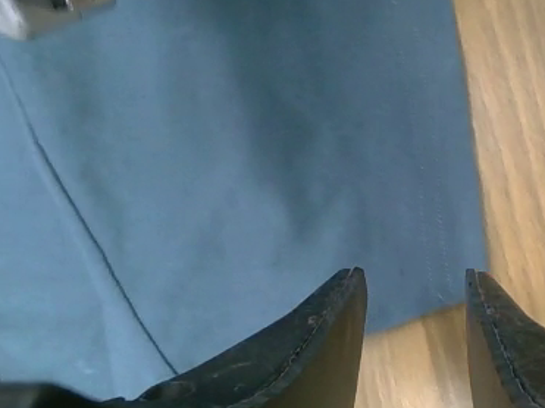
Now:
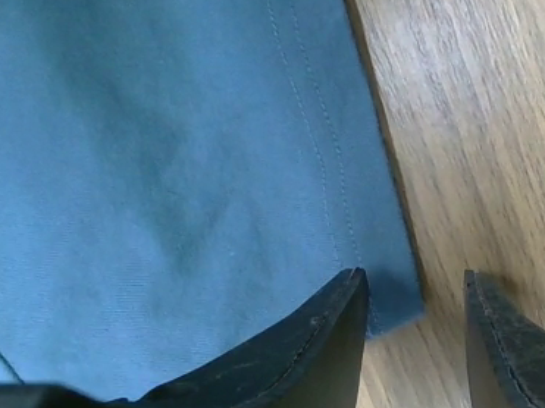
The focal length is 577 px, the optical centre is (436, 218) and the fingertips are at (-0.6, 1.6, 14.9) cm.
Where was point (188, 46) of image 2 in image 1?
[331, 68]
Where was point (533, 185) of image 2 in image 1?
out of view
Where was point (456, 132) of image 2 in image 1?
[526, 155]
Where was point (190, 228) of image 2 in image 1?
[312, 204]
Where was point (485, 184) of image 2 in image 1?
[544, 195]
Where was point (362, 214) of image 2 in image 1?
[449, 208]
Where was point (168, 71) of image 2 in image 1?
[313, 85]
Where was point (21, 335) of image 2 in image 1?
[147, 280]
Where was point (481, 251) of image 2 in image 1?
[535, 246]
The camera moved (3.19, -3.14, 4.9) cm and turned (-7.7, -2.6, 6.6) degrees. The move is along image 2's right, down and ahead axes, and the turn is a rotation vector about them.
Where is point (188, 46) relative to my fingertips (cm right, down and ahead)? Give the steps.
Same point in image 1: (331, 68)
Lens distortion: small
Corrected for the turn = (331, 68) rotated by (7.7, 2.6, -6.6) degrees = (332, -4)
Parallax in x = 332 - 188 = 144 px
Pixels from centre = 332 - 436 = -104 px
Depth = (focal length · move right - pixels from centre · move ahead) / parallax = (577 · 3.19 - (-104) · 4.9) / 144 = (1840.63 - (-509.6)) / 144 = 2350.23 / 144 = 16.3 cm
Right of the camera = (x - centre x) · depth / focal length = (188 - 436) · 16.3 / 577 = -7.0 cm
Down from the camera = (y - centre y) · depth / focal length = (46 - 218) · 16.3 / 577 = -4.9 cm
From the fingertips = (right, down, depth) - fingertips = (-7.0, -4.9, 16.3) - (-0.6, 1.6, 14.9) = (-6.4, -6.5, 1.4) cm
Between the fingers? no
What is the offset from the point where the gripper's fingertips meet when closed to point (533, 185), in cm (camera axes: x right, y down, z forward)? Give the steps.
Same point in image 1: out of view, so can't triangulate
Estimated depth ≈ 14.6 cm
Right of the camera = (x - centre x) · depth / focal length = (533 - 436) · 14.6 / 577 = 2.5 cm
Down from the camera = (y - centre y) · depth / focal length = (185 - 218) · 14.6 / 577 = -0.8 cm
From the fingertips = (right, down, depth) - fingertips = (2.5, -0.8, 14.6) - (-0.6, 1.6, 14.9) = (3.1, -2.4, -0.3) cm
Between the fingers? no
